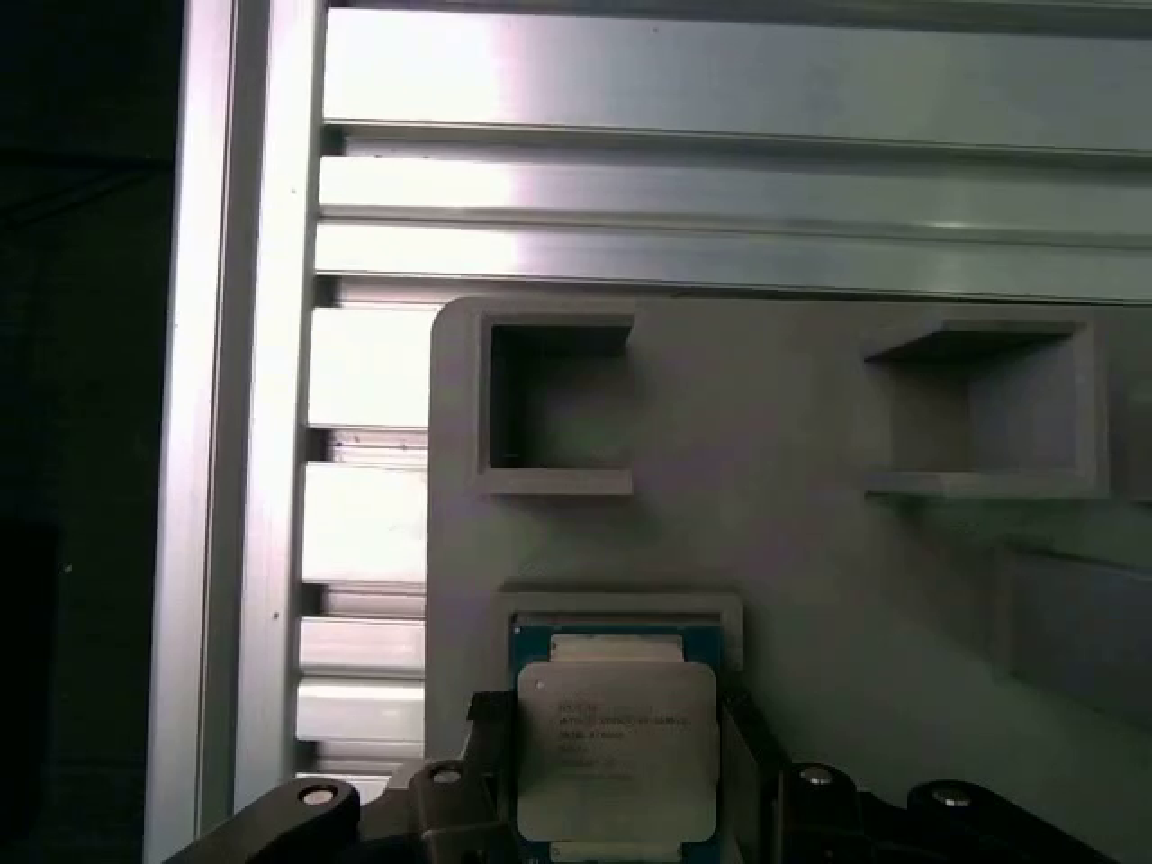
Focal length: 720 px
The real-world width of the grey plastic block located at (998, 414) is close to 0.047 metres.
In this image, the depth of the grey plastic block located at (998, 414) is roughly 0.166 metres.
